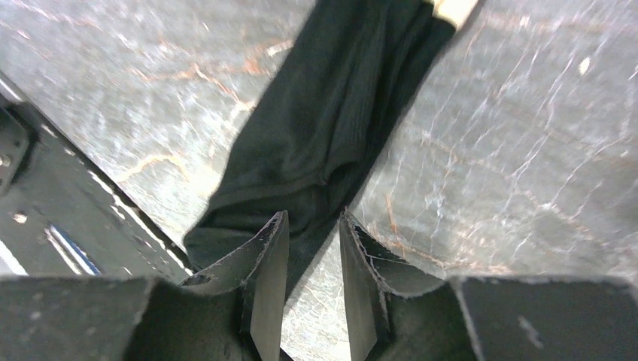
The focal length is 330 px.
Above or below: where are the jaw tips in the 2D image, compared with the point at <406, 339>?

above

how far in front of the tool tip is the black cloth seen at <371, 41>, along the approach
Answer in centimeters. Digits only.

8.0

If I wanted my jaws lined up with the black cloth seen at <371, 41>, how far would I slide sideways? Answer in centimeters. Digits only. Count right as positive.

2.9

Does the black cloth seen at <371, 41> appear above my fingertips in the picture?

yes

